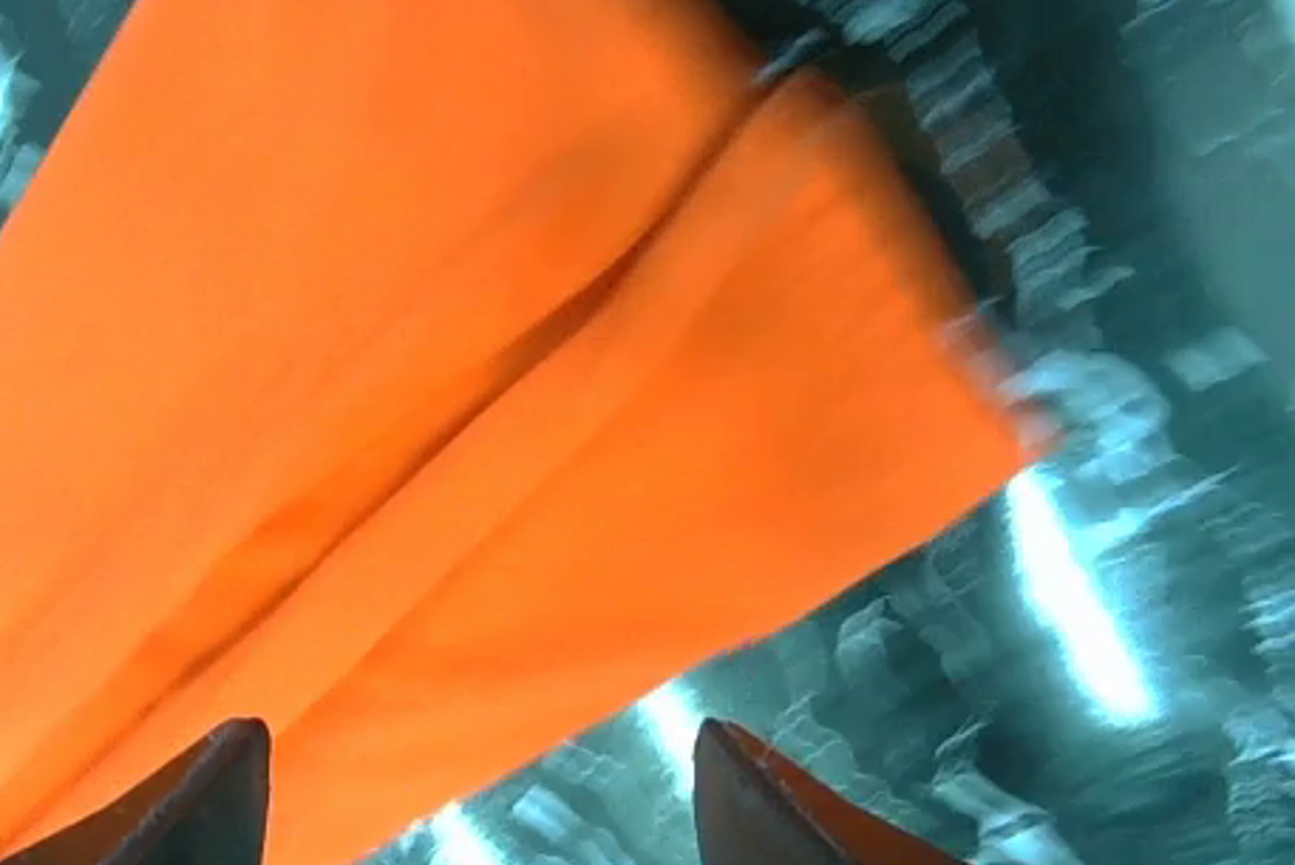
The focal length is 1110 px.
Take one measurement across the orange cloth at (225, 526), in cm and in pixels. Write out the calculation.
True size ≈ 20.7 cm
Edges: (36, 181), (395, 835)
Apparent size = √((395 - 36)² + (835 - 181)²) = 746 px
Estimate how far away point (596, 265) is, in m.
0.24
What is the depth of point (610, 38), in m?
0.22
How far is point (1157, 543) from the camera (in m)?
0.24
